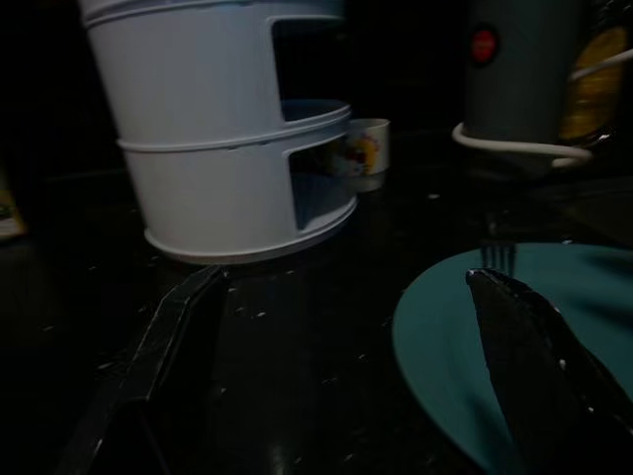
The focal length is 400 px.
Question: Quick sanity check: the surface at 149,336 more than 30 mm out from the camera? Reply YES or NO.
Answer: YES

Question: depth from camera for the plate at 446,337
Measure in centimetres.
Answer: I'd estimate 23.9 cm.

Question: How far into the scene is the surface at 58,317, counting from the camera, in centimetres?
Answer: The camera is 32.3 cm from the surface at 58,317.

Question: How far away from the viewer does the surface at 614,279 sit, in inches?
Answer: Somewhere near 11.2 in.

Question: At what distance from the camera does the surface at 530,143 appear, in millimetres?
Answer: Close to 457 mm.

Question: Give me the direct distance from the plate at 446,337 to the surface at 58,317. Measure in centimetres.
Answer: 29.7 cm or so.

